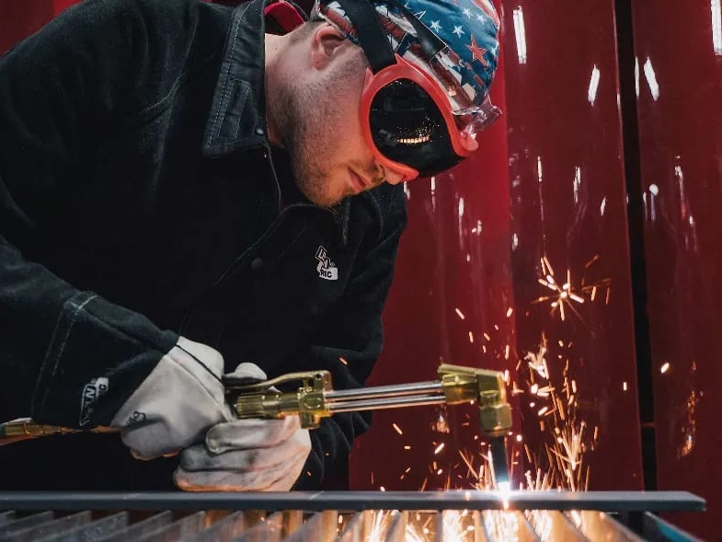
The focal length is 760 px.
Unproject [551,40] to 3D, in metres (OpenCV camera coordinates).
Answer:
(0.55, -0.67, 2.20)

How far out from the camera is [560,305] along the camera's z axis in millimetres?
2144

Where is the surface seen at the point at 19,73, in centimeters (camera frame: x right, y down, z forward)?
(-57, -33, 125)

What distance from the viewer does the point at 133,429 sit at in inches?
46.0

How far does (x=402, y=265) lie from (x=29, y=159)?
117cm

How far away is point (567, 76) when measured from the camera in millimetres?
2185

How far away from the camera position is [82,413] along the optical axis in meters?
1.17

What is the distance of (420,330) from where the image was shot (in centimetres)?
215

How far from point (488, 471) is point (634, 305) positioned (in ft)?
2.30

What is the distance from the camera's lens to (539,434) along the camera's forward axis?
7.07 ft

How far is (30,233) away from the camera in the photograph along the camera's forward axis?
1.31 meters

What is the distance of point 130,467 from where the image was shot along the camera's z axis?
1.56 meters

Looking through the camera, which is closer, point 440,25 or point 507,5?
point 440,25

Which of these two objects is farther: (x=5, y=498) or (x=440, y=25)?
(x=440, y=25)

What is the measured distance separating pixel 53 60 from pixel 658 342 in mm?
1711

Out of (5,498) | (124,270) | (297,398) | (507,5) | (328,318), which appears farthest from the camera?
(507,5)

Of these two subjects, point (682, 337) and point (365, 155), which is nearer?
point (365, 155)

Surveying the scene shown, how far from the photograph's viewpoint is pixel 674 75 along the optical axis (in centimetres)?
211

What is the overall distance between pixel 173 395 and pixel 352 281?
28.7 inches

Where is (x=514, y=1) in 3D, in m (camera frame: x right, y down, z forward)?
(0.45, -0.79, 2.21)

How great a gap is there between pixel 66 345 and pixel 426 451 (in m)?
1.21

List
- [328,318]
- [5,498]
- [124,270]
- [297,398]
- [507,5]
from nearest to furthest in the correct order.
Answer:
[5,498] → [297,398] → [124,270] → [328,318] → [507,5]

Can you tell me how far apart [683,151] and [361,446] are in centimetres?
123
